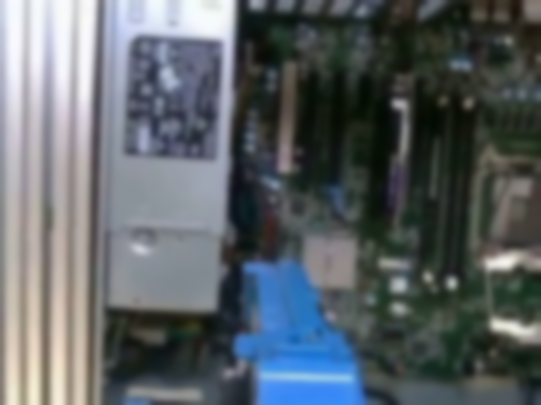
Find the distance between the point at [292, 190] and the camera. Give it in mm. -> 478 millimetres
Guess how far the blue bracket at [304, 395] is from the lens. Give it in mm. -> 109 millimetres
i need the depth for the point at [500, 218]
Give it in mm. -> 491 millimetres
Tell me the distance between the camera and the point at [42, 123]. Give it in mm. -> 491 millimetres
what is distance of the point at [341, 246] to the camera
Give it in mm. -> 479 millimetres
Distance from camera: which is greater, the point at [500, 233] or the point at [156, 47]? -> the point at [500, 233]
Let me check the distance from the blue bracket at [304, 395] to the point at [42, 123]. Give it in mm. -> 444 millimetres
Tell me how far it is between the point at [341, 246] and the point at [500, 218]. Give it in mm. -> 135 millimetres
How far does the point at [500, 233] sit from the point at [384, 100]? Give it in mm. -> 147 millimetres
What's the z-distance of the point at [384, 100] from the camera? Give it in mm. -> 478 millimetres
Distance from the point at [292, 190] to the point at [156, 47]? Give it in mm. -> 193 millimetres
